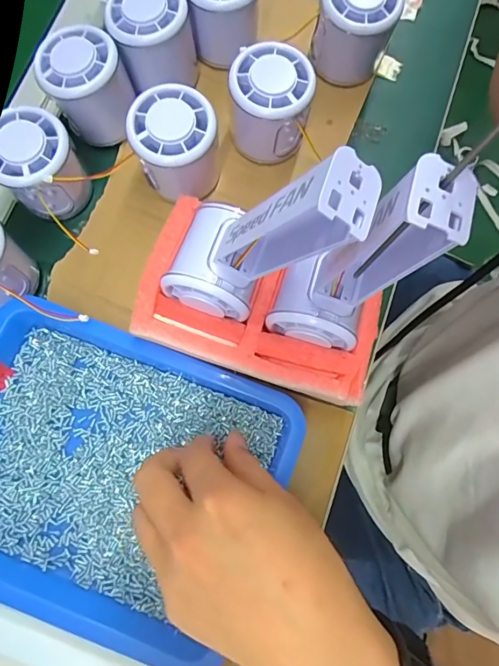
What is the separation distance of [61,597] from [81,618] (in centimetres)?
1.9

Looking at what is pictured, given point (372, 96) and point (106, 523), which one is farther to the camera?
point (372, 96)

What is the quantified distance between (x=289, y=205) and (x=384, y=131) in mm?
218

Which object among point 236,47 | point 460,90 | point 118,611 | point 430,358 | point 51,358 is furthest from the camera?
point 460,90

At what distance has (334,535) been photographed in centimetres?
45.2

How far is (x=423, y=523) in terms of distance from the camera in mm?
342

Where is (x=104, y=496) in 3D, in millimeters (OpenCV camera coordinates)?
(-95, 107, 278)

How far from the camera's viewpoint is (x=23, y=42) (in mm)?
816

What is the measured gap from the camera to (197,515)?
20.6 cm

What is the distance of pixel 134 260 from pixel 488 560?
12.19 inches

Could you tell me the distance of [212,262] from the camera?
0.24m

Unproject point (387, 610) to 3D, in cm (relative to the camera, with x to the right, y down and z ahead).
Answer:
(14.3, 28.7, 44.1)

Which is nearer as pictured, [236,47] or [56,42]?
[56,42]

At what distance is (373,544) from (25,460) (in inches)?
13.79

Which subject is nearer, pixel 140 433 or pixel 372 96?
pixel 140 433

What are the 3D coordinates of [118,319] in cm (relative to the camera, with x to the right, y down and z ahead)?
(-9.5, -1.0, 30.7)

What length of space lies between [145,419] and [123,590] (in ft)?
0.35

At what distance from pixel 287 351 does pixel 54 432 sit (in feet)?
0.55

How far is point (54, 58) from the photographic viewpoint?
282 millimetres

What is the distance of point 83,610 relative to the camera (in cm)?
25.6

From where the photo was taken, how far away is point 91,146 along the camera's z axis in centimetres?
33.1

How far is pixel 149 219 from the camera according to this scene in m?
0.32

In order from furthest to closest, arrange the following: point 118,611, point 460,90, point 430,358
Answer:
1. point 460,90
2. point 430,358
3. point 118,611
